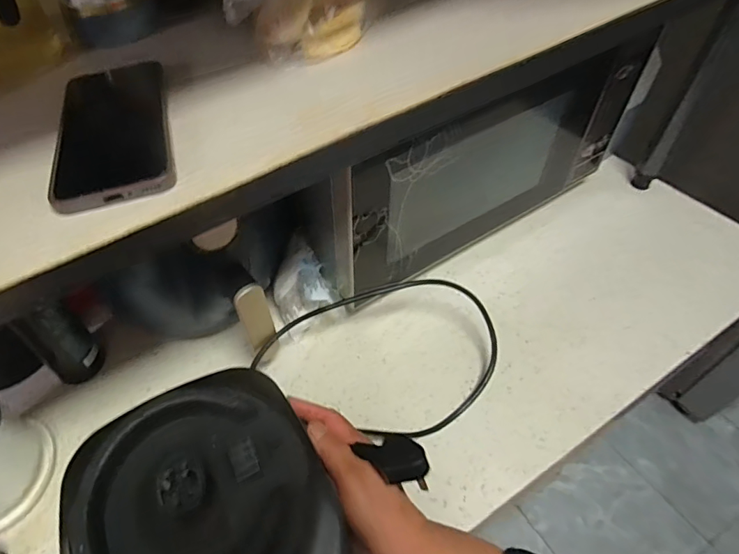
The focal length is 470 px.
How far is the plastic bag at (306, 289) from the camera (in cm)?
60.7
